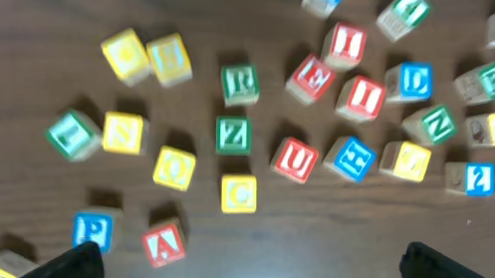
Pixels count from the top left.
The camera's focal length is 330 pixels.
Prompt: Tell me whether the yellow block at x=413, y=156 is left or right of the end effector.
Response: right

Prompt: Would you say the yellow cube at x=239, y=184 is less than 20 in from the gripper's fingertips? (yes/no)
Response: yes

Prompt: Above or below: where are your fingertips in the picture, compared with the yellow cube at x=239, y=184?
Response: below

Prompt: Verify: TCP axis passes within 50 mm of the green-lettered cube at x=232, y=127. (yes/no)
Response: yes

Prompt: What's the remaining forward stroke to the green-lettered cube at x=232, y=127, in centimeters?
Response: 18.4 cm

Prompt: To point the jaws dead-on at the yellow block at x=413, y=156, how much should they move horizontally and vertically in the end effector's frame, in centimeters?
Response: right by 15.0 cm, then down by 6.5 cm

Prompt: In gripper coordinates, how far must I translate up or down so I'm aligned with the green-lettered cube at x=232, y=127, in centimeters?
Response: down by 3.4 cm

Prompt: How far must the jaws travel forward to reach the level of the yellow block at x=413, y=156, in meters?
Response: 0.189 m

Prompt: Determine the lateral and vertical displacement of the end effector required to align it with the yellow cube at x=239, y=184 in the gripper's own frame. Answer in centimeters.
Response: left by 0.8 cm, then down by 7.8 cm

